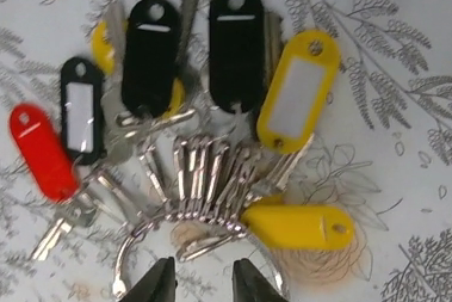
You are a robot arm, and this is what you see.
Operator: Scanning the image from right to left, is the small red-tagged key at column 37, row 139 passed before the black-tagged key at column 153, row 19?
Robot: no
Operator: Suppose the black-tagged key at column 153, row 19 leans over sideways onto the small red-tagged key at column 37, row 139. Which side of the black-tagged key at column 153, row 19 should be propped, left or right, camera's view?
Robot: left
